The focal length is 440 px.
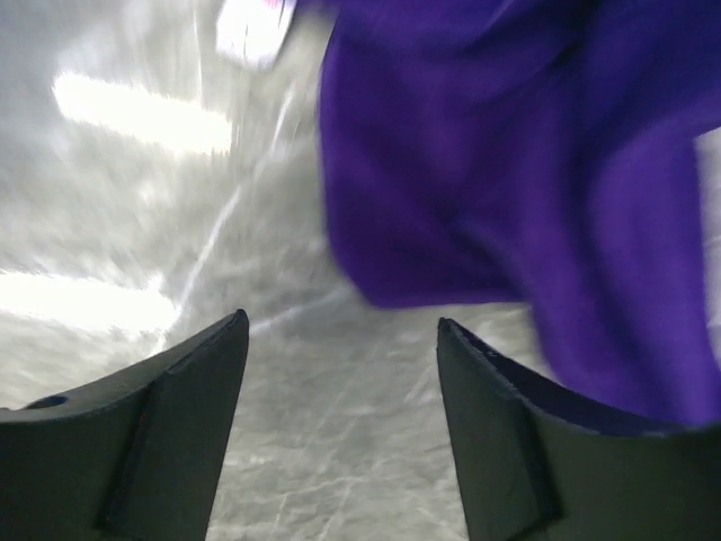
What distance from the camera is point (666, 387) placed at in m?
0.26

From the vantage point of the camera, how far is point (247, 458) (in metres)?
0.22

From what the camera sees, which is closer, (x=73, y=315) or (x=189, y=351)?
(x=189, y=351)

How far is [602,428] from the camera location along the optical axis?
6.0 cm

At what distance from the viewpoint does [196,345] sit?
0.11 m

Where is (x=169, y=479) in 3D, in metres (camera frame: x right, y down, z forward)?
(-0.039, 0.042, 0.089)

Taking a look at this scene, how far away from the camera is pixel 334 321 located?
21.5 centimetres

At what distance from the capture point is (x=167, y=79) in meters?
0.17

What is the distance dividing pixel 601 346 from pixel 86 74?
0.28 meters

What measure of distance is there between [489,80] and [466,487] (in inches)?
6.87

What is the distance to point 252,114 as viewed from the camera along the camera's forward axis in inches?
7.32

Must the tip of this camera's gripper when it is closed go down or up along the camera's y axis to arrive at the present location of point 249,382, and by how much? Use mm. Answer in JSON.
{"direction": "down", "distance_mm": 35}

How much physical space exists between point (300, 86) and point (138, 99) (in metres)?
0.07

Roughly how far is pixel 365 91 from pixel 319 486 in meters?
0.20

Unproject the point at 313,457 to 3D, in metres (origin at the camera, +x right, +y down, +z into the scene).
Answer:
(-0.024, 0.096, 0.229)

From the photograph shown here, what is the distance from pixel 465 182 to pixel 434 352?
0.292ft

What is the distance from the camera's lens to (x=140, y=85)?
17.3cm

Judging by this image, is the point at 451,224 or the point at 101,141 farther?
the point at 451,224

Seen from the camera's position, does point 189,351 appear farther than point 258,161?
No

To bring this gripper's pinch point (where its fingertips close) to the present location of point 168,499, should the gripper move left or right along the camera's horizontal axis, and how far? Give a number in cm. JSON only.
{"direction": "left", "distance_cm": 3.3}

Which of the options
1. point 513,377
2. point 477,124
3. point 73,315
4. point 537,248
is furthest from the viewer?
point 537,248

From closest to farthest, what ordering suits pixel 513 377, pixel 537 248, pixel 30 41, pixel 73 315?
pixel 513 377 < pixel 30 41 < pixel 73 315 < pixel 537 248

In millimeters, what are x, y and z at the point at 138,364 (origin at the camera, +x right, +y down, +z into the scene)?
(-50, 21, 99)

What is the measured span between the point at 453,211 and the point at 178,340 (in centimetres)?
14.1

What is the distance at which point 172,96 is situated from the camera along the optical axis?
6.97 inches

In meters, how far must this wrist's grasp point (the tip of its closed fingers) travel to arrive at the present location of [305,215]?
0.07

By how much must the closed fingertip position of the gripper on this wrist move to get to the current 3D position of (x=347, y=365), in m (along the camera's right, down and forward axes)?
(0.000, 0.029, 0.073)
